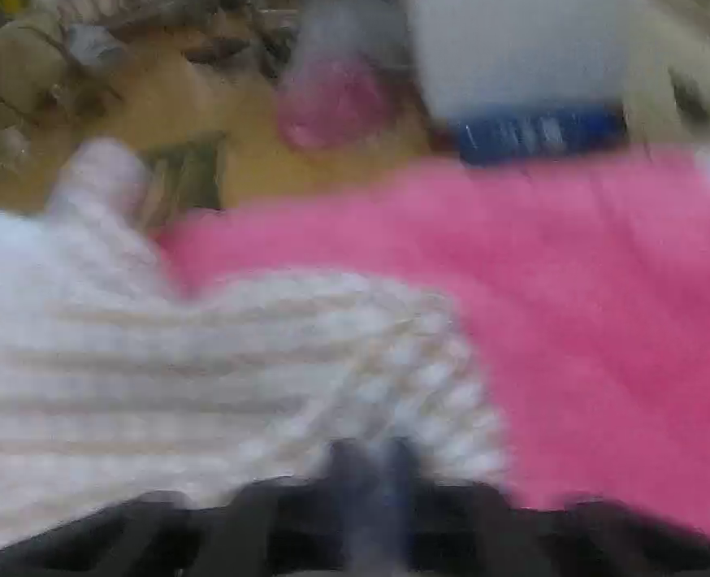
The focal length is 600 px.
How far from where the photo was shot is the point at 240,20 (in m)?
1.565

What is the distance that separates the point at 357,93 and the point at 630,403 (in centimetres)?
119.7

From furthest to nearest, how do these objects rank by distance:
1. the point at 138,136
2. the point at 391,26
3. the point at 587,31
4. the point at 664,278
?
the point at 138,136
the point at 391,26
the point at 587,31
the point at 664,278

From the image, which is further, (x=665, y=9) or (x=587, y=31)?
(x=587, y=31)

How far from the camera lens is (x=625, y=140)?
3.485ft

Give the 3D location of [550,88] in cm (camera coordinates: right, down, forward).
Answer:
(36.6, -38.3, 106.5)

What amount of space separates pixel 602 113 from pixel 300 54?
27.97 inches

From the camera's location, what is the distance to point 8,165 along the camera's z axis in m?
1.805

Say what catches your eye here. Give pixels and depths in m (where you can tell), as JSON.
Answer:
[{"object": "bedspread", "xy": [707, 339], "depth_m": 0.187}, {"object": "cardigan", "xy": [58, 388]}]

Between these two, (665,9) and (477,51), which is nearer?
(665,9)

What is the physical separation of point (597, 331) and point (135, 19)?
288.4 centimetres

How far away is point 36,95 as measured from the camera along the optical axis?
2000 millimetres

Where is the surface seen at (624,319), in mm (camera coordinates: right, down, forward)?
(96, 11, 202)

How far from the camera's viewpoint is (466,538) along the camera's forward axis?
0.084 meters

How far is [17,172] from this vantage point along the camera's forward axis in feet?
6.143

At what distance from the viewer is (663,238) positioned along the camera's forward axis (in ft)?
0.764

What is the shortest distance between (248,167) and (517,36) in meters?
0.740

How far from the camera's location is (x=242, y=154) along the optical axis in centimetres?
154.5
